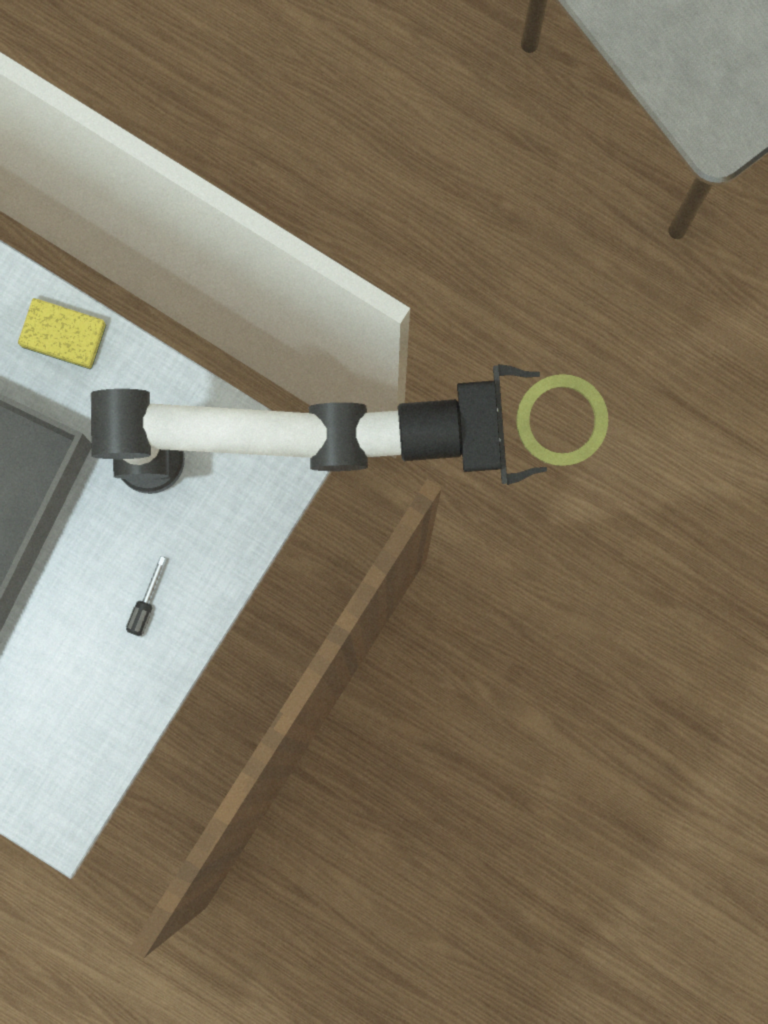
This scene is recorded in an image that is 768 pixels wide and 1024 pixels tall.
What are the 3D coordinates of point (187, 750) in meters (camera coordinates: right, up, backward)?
(-0.306, -0.371, -4.343)

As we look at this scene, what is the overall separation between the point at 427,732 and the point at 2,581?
1.070 metres

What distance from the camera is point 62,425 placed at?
132.27 inches

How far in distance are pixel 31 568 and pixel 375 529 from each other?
1007 millimetres

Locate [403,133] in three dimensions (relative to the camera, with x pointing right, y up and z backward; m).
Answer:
(0.031, 0.601, -4.432)

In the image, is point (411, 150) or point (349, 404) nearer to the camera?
point (349, 404)

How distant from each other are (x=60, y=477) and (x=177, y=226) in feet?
1.098

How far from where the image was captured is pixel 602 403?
10.407 feet

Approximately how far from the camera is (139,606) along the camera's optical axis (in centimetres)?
343.9

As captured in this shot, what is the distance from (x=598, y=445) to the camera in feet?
10.409

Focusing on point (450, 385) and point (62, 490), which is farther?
point (450, 385)

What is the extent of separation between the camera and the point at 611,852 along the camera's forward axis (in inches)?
170.44

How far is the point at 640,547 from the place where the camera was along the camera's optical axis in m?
4.372

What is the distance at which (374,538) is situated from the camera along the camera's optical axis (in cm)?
437.3

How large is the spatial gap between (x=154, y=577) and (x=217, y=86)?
1248 millimetres

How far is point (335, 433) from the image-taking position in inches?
124.18

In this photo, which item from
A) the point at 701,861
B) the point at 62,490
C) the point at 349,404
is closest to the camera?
the point at 349,404
